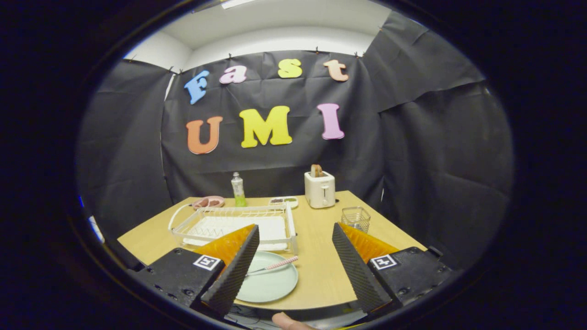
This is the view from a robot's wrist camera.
Question: Checking: how far is the wooden table at (316, 271) from my camera right now, in centimeters?
Answer: 26 cm.

Question: If I'm looking through this camera, how far away is the spot at pixel (373, 175), in centimeters?
Answer: 100 cm.

Question: Using depth, how far is the spot at pixel (296, 144) from the spot at pixel (373, 175), in centimeters?
Answer: 62 cm.

Question: What's the z-distance of the spot at pixel (243, 131) from the camera, in centimeters?
Answer: 92 cm.

Question: What's the as-the-crow-flies distance from the wooden table at (316, 271) to the spot at pixel (195, 95), in centimeters?
Answer: 140 cm.

